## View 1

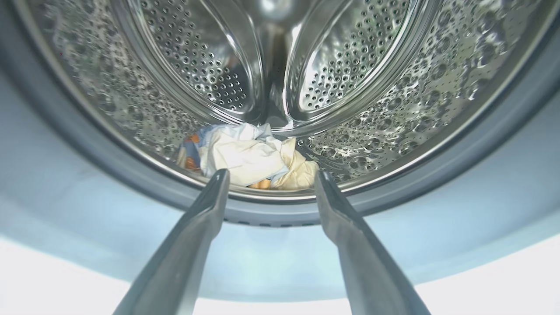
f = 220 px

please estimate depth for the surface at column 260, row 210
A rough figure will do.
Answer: That's 8 in.
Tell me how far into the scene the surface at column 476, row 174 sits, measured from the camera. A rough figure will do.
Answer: It's 5 in away.
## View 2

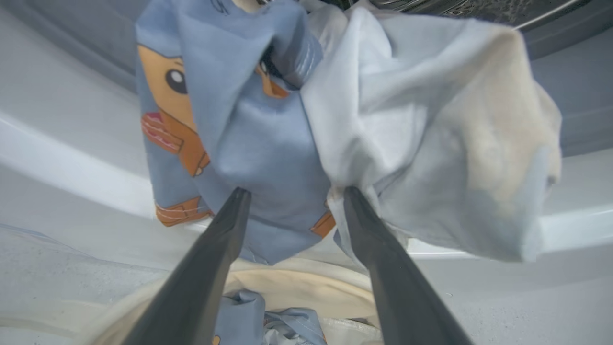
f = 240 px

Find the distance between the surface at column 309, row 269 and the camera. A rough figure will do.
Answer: It's roughly 8 in from the lens.
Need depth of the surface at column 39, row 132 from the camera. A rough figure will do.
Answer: The camera is 5 in from the surface at column 39, row 132.
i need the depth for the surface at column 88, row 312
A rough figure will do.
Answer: 6 in, roughly.
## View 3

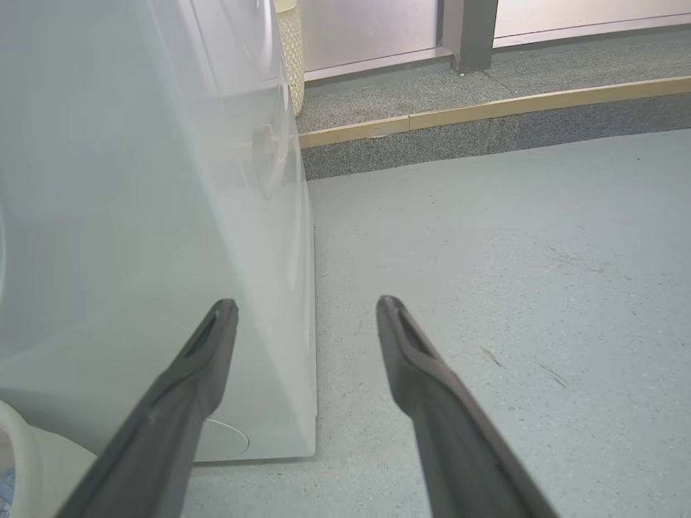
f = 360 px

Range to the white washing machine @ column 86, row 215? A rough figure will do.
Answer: 6 in, roughly.
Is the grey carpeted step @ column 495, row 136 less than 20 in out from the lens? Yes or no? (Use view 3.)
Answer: no
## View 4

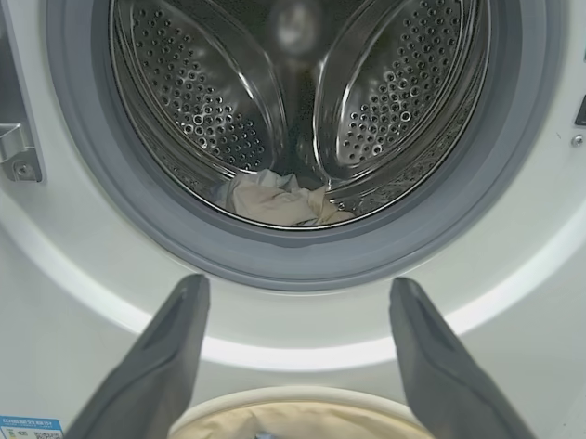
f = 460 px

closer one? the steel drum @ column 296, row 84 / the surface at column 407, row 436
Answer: The surface at column 407, row 436, by the look of it.
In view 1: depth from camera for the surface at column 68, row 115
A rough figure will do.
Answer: 6 in.
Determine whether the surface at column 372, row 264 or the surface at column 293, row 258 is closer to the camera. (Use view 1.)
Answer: The surface at column 372, row 264, it seems.
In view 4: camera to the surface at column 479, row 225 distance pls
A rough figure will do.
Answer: That's 14 in.
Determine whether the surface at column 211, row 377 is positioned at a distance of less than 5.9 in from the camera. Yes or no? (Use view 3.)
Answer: yes
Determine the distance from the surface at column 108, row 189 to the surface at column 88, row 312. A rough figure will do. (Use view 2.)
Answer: Roughly 4 in in a straight line.
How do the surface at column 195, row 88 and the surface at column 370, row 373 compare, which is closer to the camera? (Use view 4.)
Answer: The surface at column 370, row 373 is closer.
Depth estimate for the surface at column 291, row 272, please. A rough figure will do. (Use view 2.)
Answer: Maybe 8 in.
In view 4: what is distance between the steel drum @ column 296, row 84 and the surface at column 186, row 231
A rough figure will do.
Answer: 15 in
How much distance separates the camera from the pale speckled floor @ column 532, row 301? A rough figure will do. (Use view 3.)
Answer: Roughly 21 in.
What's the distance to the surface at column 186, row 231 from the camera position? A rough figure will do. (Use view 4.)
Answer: 15 in.
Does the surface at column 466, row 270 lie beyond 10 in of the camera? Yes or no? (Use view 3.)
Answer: yes
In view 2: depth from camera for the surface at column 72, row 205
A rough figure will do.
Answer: Depth: 6 in.
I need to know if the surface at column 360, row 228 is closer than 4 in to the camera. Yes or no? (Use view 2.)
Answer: yes
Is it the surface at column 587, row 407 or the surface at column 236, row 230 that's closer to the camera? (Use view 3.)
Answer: The closer one is the surface at column 236, row 230.
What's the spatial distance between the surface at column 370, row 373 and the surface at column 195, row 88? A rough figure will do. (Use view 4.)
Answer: That's roughly 18 in.
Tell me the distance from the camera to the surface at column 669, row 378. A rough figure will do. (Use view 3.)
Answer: That's 16 in.
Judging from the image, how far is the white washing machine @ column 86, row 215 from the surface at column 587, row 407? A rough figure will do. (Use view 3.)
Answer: Roughly 19 in in a straight line.
